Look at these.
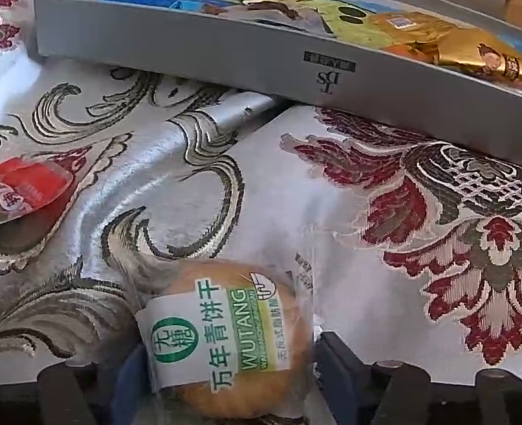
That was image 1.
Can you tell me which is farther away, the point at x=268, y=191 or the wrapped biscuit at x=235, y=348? The point at x=268, y=191 is further.
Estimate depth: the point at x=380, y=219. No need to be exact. I'd say 18 centimeters.
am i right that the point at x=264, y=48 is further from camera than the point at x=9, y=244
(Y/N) Y.
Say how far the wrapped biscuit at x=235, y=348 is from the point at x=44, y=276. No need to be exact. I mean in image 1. 7 centimeters or so.
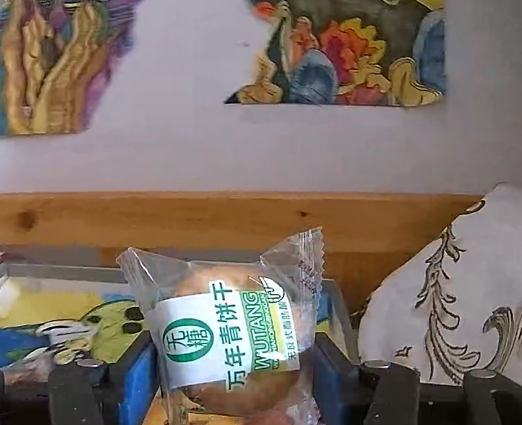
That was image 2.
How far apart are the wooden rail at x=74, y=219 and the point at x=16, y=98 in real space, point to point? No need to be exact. It's about 18 centimeters.
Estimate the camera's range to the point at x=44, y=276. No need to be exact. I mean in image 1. It's 15 centimeters away.
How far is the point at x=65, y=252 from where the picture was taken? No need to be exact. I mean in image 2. Around 47 centimeters.
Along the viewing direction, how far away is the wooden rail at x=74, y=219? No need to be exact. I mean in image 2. Close to 46 centimeters.
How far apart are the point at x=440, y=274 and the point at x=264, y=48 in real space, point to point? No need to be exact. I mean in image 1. The distance is about 13 centimeters.
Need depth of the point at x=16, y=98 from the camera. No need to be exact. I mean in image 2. The point at x=16, y=98 sits about 51 centimeters away.
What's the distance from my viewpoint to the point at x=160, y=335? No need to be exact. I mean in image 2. The camera is 12 centimeters from the point at x=160, y=335.
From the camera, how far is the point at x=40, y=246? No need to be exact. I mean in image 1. Its depth is about 15 centimeters.
